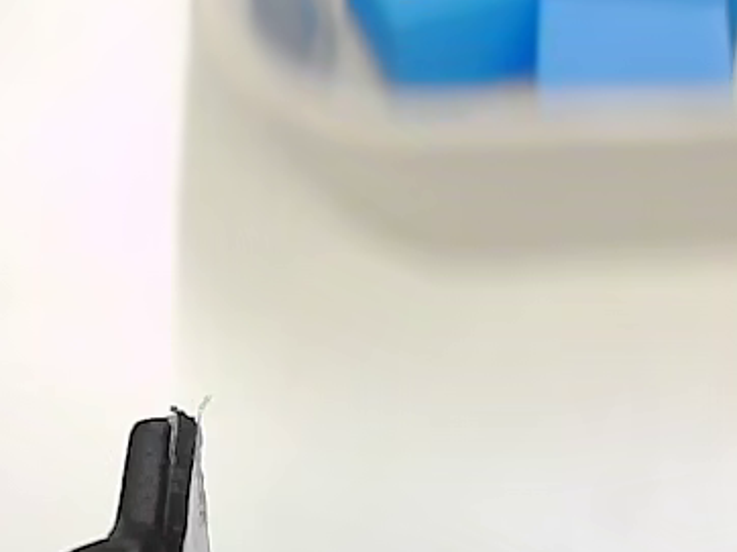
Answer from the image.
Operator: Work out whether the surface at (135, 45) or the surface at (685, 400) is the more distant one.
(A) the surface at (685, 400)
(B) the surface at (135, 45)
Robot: B
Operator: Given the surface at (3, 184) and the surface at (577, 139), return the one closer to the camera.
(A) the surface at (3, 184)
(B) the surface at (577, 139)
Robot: B
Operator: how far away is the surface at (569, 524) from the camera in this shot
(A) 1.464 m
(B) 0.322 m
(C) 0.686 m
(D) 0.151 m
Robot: B
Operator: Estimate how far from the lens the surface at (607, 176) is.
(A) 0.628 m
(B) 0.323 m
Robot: B
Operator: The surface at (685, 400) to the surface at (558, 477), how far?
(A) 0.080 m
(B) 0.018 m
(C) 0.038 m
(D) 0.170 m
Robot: C
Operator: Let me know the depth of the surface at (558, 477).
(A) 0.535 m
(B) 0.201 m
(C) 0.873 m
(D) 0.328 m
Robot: D
